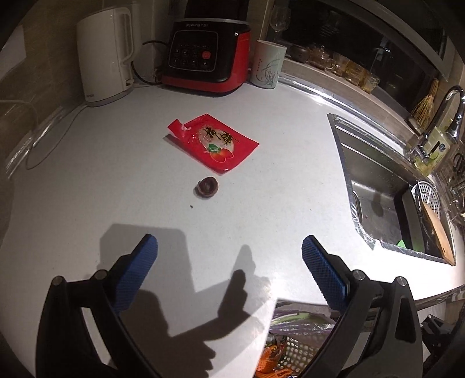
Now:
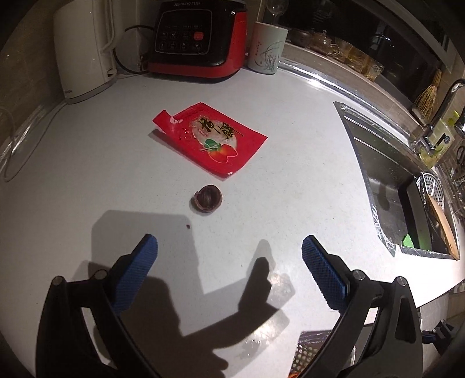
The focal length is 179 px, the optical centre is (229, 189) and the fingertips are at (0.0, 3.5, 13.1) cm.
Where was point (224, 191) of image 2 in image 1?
[220, 182]
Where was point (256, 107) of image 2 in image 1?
[253, 118]
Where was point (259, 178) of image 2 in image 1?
[249, 175]
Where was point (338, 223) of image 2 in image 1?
[315, 214]
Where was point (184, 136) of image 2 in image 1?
[192, 140]
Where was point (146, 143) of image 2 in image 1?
[159, 148]
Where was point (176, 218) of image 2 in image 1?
[180, 206]
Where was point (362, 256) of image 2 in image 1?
[337, 243]
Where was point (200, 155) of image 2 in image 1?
[204, 155]
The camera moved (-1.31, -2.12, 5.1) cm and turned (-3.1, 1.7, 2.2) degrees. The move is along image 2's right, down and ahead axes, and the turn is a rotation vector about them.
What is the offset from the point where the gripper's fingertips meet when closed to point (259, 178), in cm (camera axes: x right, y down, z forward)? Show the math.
Same point in image 1: (249, 175)
Lens distortion: small
With the camera's turn undone = (249, 175) rotated by (3.1, -1.7, -2.2) degrees = (243, 165)
Parallax in x = 243 - 259 = -16 px
Pixels from centre = 243 - 229 = 14 px
Depth = (focal length × move right - pixels from centre × move ahead) / parallax = (179 × (-1.31) - 14 × 5.1) / (-16) = (-234.49 - 71.4) / (-16) = -305.89 / (-16) = 19.1 cm
Right of the camera = (x - centre x) × depth / focal length = (259 - 229) × 19.1 / 179 = 3.2 cm
Down from the camera = (y - centre y) × depth / focal length = (178 - 189) × 19.1 / 179 = -1.2 cm
From the fingertips = (right, down, depth) - fingertips = (3.2, -1.2, 19.1) - (0.0, 3.5, 13.1) = (3.2, -4.7, 6.0) cm
Between the fingers? no
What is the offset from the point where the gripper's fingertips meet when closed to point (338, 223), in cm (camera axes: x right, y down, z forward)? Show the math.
Same point in image 1: (315, 214)
Lens distortion: too large to triangulate
Estimated depth ≈ 17.2 cm
Right of the camera ≈ 12.3 cm
Down from the camera ≈ 3.8 cm
From the fingertips = (right, down, depth) - fingertips = (12.3, 3.8, 17.2) - (0.0, 3.5, 13.1) = (12.3, 0.3, 4.1) cm
Between the fingers? no
